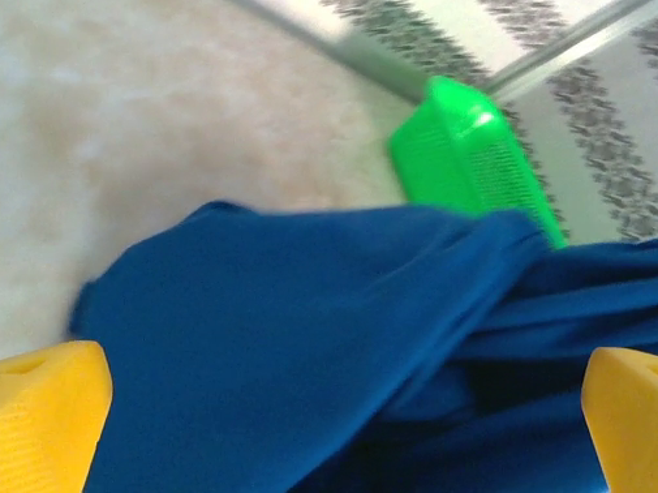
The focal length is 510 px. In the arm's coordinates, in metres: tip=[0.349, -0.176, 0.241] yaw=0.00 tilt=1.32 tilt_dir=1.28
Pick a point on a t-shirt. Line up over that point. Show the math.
T-shirt: at (326, 312)
Where the gripper would land: below the image
Error right in the image: about 0.074 m
Error up in the image: about 0.069 m
Image right, in the arm's axes = (cos(yaw), sin(yaw)) = (cos(0.00), sin(0.00)) = (1.000, 0.000)
Image up, in the arm's axes = (-sin(yaw), cos(yaw)) = (0.000, 1.000)
Move = error right * image right + error up * image up = 0.074 * (1.000, 0.000) + 0.069 * (0.000, 1.000) = (0.074, 0.069) m
Target = tip + move = (0.349, -0.176) + (0.074, 0.069) = (0.423, -0.107) m
Distance to move = sqrt(0.074^2 + 0.069^2) = 0.101 m
Already lined up (within 0.02 m)? 0.101 >= 0.02, so no
